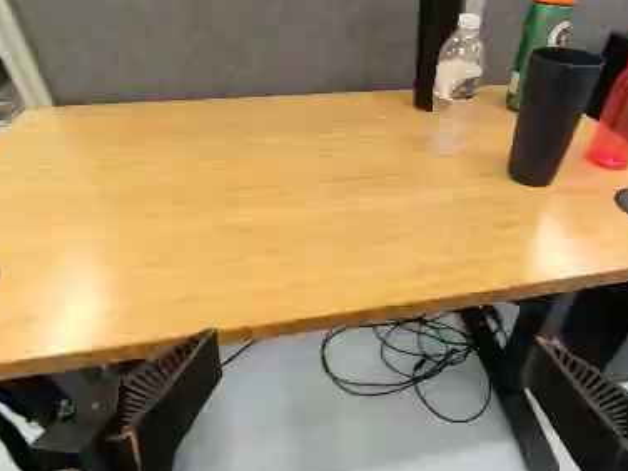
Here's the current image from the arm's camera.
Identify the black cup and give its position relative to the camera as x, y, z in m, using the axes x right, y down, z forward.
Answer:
(0.217, -0.210, 0.457)
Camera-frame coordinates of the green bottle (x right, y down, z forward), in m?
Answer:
(0.293, -0.380, 0.668)
